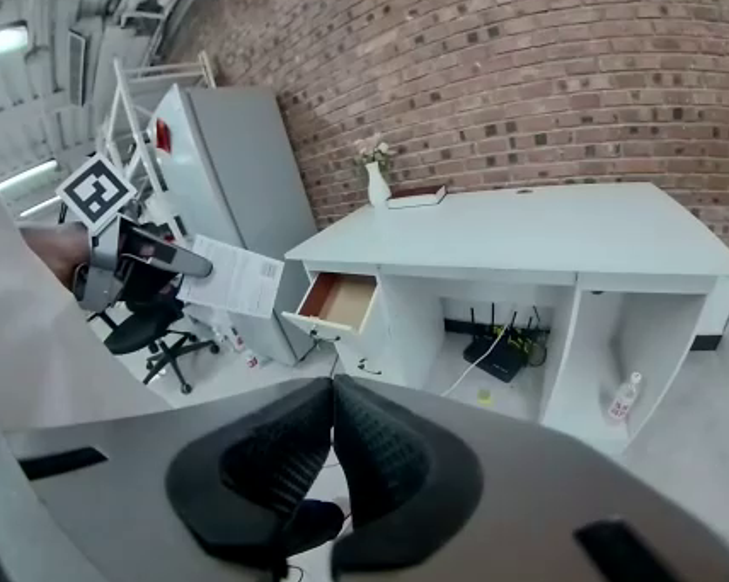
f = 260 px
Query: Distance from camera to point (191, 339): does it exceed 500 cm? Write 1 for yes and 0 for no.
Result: 0
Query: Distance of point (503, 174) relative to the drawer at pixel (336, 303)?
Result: About 87.0 cm
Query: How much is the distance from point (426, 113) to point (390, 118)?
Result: About 17.1 cm
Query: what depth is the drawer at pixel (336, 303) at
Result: About 104.4 cm
